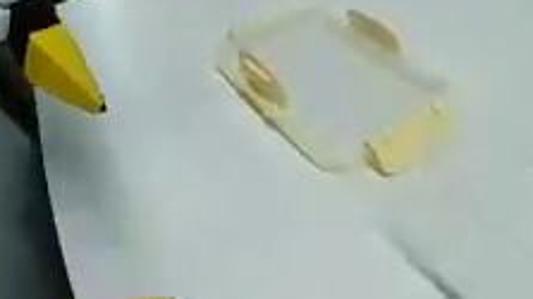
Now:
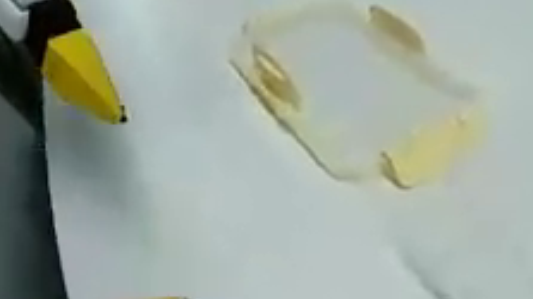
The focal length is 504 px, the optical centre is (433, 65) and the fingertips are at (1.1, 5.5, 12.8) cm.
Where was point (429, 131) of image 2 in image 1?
[407, 122]
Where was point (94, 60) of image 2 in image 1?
[74, 54]
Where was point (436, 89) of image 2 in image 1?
[412, 84]
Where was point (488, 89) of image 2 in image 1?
[462, 84]
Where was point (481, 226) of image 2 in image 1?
[463, 208]
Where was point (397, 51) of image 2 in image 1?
[374, 51]
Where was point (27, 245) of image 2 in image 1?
[28, 247]
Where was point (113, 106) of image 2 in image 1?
[93, 95]
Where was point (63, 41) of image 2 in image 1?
[43, 35]
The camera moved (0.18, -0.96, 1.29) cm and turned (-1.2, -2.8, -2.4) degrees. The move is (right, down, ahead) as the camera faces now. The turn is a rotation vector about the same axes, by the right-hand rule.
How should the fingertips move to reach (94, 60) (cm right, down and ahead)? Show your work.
Match in image 1: (74, 54)
Lens distortion: too large to triangulate
Estimated depth: about 19.5 cm
Right of the camera: about -15.7 cm
Down from the camera: about -0.2 cm
From the fingertips = (right, down, depth) - fingertips = (-15.7, -0.2, 19.5) - (1.1, 5.5, 12.8) = (-16.8, -5.7, 6.7) cm
Would the fingertips close on that exact spot? no
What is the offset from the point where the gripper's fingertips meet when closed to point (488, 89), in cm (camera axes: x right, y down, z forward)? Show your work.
Match in image 1: (462, 84)
Lens distortion: small
Corrected for the turn = (462, 84) rotated by (1.2, 2.8, 2.4) degrees = (486, 75)
Parallax in y = 75 - 89 = -14 px
Pixels from centre = 75 - 65 = 10 px
Depth = (focal length * move down - pixels from centre * move ahead) / parallax = (504 * (-0.96) - 10 * 1.29) / (-14) = (-483.84 - 12.9) / (-14) = -496.74 / (-14) = 35.5 cm
Right of the camera = (x - centre x) * depth / focal length = (488 - 433) * 35.5 / 504 = 3.9 cm
Down from the camera = (y - centre y) * depth / focal length = (89 - 65) * 35.5 / 504 = 1.7 cm
From the fingertips = (right, down, depth) - fingertips = (3.9, 1.7, 35.5) - (1.1, 5.5, 12.8) = (2.8, -3.8, 22.7) cm
Would the fingertips close on that exact spot? no
